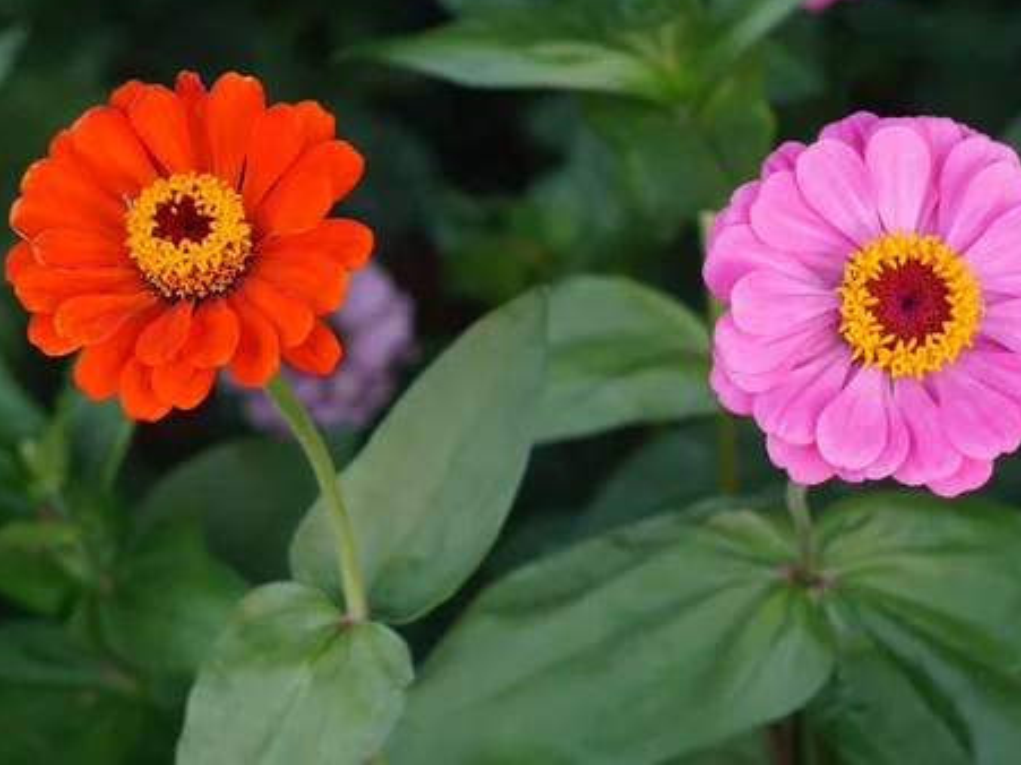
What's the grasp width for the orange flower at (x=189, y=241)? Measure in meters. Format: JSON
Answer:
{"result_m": 0.054}
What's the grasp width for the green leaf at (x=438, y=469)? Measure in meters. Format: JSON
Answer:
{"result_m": 0.026}
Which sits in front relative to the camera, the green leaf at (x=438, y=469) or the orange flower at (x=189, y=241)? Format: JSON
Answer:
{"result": "orange flower"}
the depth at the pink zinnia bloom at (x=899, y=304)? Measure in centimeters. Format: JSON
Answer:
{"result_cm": 33.5}
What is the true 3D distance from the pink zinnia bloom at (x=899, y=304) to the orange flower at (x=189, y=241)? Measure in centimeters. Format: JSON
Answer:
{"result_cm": 10.6}
